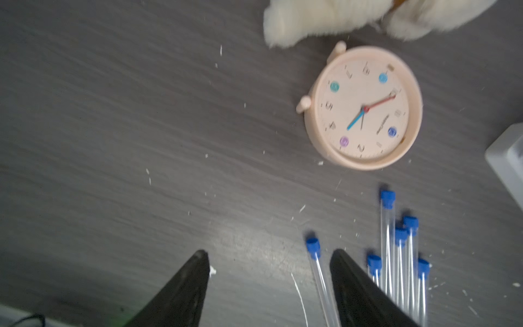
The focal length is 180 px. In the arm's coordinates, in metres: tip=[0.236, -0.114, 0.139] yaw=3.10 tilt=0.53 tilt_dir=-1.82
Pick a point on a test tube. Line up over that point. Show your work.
Test tube: at (324, 286)
Going straight down, the gripper lands at: (252, 211)
Error right in the picture ≈ 0.086 m
Error up in the picture ≈ -0.086 m
Picture right, in the arm's axes = (cos(yaw), sin(yaw)) = (cos(3.10), sin(3.10)) = (-0.999, 0.042)
Picture up, in the arm's axes = (-sin(yaw), cos(yaw)) = (-0.042, -0.999)
Move = error right · picture right + error up · picture up = 0.086 · (-0.999, 0.042) + (-0.086) · (-0.042, -0.999) = (-0.082, 0.090) m
Target = tip + move = (0.236, -0.114) + (-0.082, 0.090) = (0.154, -0.024) m
Distance to move = √((-0.082)² + 0.090²) = 0.122 m
Lined up before the move (within 0.02 m)? 0.122 ≥ 0.02, so no
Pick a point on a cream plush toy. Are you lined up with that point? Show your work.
Cream plush toy: at (295, 19)
Going straight down, the gripper lands at: (252, 211)
Error right in the picture ≈ 0.038 m
Error up in the picture ≈ 0.177 m
Picture right, in the arm's axes = (cos(yaw), sin(yaw)) = (cos(3.10), sin(3.10)) = (-0.999, 0.042)
Picture up, in the arm's axes = (-sin(yaw), cos(yaw)) = (-0.042, -0.999)
Move = error right · picture right + error up · picture up = 0.038 · (-0.999, 0.042) + 0.177 · (-0.042, -0.999) = (-0.045, -0.175) m
Target = tip + move = (0.236, -0.114) + (-0.045, -0.175) = (0.191, -0.289) m
Distance to move = √((-0.045)² + (-0.175)²) = 0.181 m
Lined up (within 0.02 m)? 0.181 ≥ 0.02, so no
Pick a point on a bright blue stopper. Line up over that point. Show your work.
Bright blue stopper: at (423, 266)
Going straight down, the gripper lands at: (252, 211)
Error right in the picture ≈ 0.212 m
Error up in the picture ≈ -0.068 m
Picture right, in the arm's axes = (cos(yaw), sin(yaw)) = (cos(3.10), sin(3.10)) = (-0.999, 0.042)
Picture up, in the arm's axes = (-sin(yaw), cos(yaw)) = (-0.042, -0.999)
Move = error right · picture right + error up · picture up = 0.212 · (-0.999, 0.042) + (-0.068) · (-0.042, -0.999) = (-0.209, 0.077) m
Target = tip + move = (0.236, -0.114) + (-0.209, 0.077) = (0.027, -0.037) m
Distance to move = √((-0.209)² + 0.077²) = 0.223 m
Lined up before the move (within 0.02 m)? 0.223 ≥ 0.02, so no
